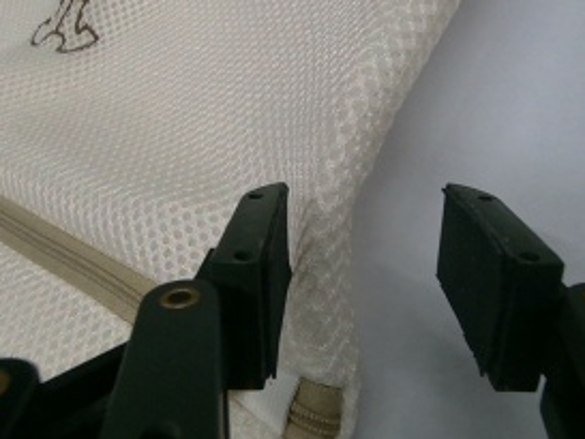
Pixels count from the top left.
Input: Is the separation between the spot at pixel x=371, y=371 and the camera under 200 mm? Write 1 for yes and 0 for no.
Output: 1
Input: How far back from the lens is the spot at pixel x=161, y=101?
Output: approx. 211 mm
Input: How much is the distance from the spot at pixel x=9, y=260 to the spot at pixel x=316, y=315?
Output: approx. 140 mm
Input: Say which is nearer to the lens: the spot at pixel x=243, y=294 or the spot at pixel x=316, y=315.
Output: the spot at pixel x=243, y=294
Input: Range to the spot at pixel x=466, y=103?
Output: approx. 150 mm
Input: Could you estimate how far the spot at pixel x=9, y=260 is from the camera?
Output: approx. 191 mm
